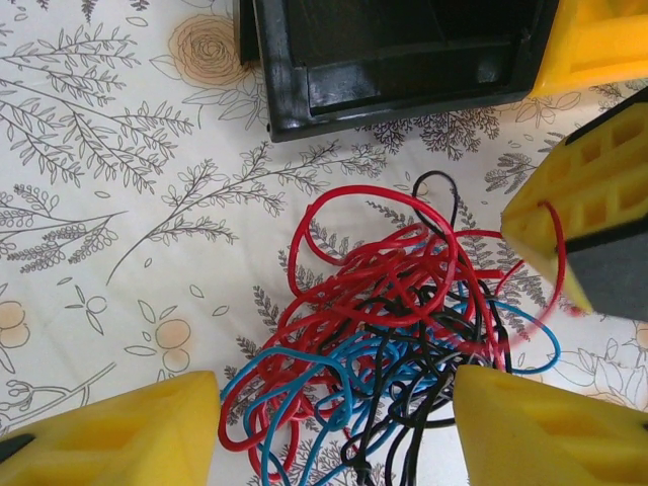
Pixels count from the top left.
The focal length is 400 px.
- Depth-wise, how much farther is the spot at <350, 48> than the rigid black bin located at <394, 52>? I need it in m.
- Roughly 0.045 metres
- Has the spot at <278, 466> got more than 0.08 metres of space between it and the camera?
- Yes
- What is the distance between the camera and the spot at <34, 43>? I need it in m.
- Roughly 0.167 metres
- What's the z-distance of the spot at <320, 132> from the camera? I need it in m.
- Roughly 0.157 metres
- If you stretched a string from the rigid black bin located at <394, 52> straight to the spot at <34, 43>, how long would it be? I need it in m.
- Roughly 0.152 metres
